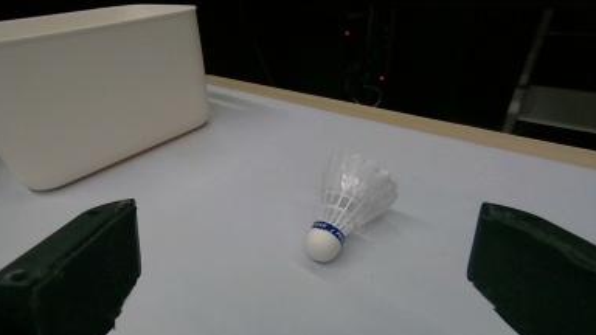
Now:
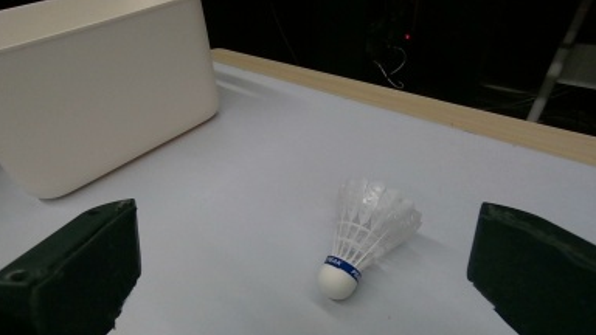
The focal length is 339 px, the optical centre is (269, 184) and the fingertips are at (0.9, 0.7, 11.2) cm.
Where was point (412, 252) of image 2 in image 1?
[390, 225]
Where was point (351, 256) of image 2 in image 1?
[336, 220]
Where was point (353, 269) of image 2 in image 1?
[337, 230]
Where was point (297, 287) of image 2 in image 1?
[285, 257]
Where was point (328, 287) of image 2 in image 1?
[315, 249]
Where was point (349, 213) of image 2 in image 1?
[333, 183]
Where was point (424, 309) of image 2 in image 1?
[403, 269]
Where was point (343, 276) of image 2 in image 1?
[329, 238]
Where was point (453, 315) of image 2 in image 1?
[431, 274]
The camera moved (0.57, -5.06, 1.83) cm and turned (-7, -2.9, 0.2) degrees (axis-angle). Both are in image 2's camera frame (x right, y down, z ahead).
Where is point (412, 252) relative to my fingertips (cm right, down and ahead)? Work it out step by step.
Same point in image 1: (390, 225)
Lens distortion: small
Without the rotation = (390, 225) rotated by (7, 2.9, -0.2) degrees = (409, 183)
Parallax in y = 183 − 252 = -69 px
Pixels from centre = 183 − 184 = -1 px
Depth = (focal length × move down − pixels from centre × move ahead) ÷ parallax = (339 × (-5.06) − (-1) × 1.83) ÷ (-69) = (-1715.34 − (-1.83)) ÷ (-69) = -1713.51 ÷ (-69) = 24.8 cm
Right of the camera = (x − centre x) × depth ÷ focal length = (412 − 269) × 24.8 ÷ 339 = 10.5 cm
Down from the camera = (y − centre y) × depth ÷ focal length = (252 − 184) × 24.8 ÷ 339 = 5.0 cm
Offset = (right, down, depth) − fingertips = (10.5, 5.0, 24.8) − (0.9, 0.7, 11.2) = (9.6, 4.3, 13.6) cm
Between the fingers? no
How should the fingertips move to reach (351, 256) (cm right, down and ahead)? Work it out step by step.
Same point in image 1: (336, 220)
Lens distortion: small
Without the rotation = (336, 220) rotated by (7, 2.9, -0.2) degrees = (354, 178)
Parallax in y = 178 − 256 = -78 px
Pixels from centre = 178 − 184 = -6 px
Depth = (focal length × move down − pixels from centre × move ahead) ÷ parallax = (339 × (-5.06) − (-6) × 1.83) ÷ (-78) = (-1715.34 − (-10.98)) ÷ (-78) = -1704.36 ÷ (-78) = 21.9 cm
Right of the camera = (x − centre x) × depth ÷ focal length = (351 − 269) × 21.9 ÷ 339 = 5.3 cm
Down from the camera = (y − centre y) × depth ÷ focal length = (256 − 184) × 21.9 ÷ 339 = 4.7 cm
Offset = (right, down, depth) − fingertips = (5.3, 4.7, 21.9) − (0.9, 0.7, 11.2) = (4.4, 4.0, 10.7) cm
Between the fingers? no
